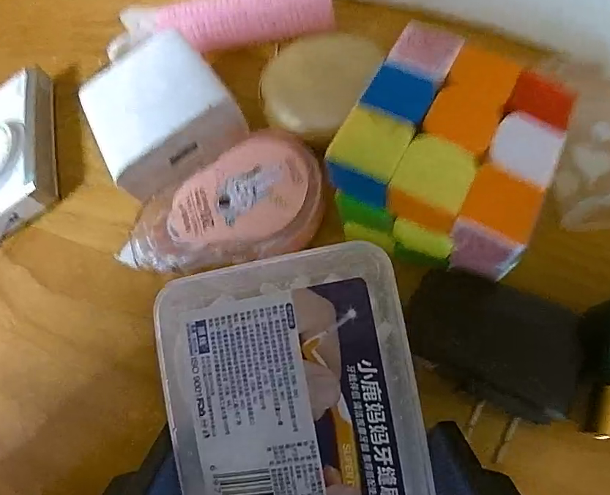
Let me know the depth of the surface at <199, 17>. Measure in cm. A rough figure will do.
It's roughly 18 cm from the lens.

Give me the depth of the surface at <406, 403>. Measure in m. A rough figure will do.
That's 0.09 m.

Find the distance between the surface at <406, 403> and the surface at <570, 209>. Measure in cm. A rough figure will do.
Around 11 cm, point to point.

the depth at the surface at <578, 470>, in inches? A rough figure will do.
I'd estimate 5 in.

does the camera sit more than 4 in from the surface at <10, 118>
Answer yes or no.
Yes.

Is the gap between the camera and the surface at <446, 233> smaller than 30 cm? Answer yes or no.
Yes.

